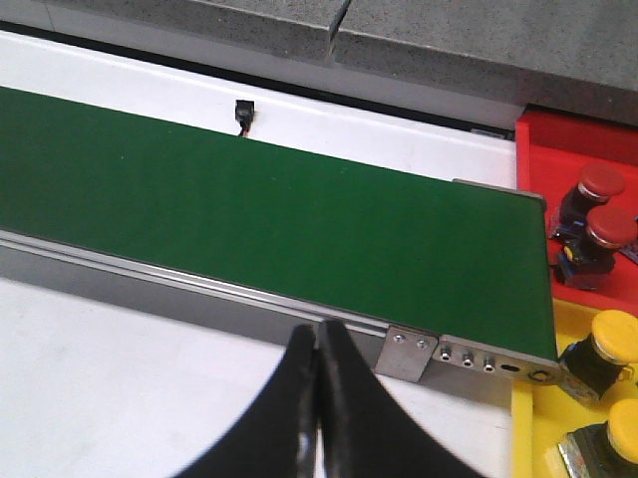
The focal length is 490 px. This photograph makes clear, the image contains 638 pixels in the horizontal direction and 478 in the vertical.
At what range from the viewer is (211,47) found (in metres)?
0.58

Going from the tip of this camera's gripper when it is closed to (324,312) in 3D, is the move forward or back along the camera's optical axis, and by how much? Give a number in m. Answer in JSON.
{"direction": "forward", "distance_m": 0.213}

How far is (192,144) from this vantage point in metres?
0.42

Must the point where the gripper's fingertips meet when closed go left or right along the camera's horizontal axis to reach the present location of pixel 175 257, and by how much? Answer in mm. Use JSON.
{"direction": "left", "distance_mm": 101}

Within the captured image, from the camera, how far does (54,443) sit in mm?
329

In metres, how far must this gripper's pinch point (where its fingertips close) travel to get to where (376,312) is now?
0.22

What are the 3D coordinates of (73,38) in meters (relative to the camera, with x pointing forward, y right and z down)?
(0.640, -0.313, -0.244)

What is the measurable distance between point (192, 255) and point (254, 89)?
1.024 feet

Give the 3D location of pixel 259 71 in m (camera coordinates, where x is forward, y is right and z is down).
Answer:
(0.596, -0.068, -0.189)

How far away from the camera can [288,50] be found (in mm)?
547

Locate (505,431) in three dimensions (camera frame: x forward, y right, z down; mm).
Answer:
(351, 135, 145)

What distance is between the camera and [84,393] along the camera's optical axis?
35.1 centimetres

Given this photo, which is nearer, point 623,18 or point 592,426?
point 592,426

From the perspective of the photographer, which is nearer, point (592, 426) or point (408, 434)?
point (408, 434)

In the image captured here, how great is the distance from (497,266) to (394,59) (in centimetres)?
26.8

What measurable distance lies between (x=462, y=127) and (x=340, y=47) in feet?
0.56

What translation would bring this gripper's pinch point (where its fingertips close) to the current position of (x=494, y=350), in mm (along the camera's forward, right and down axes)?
(197, 111, 46)

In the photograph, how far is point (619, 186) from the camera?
0.41 metres

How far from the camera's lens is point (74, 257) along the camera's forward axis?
0.35 metres

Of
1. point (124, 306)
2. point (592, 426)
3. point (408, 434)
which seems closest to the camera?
point (408, 434)

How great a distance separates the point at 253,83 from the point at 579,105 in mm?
364

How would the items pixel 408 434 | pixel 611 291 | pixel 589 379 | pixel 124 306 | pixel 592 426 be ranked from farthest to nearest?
pixel 611 291
pixel 124 306
pixel 589 379
pixel 592 426
pixel 408 434

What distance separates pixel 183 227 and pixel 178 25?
0.31 metres

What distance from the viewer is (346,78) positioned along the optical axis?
1.864 ft

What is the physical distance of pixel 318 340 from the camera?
103mm

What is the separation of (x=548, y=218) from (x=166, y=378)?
38.1cm
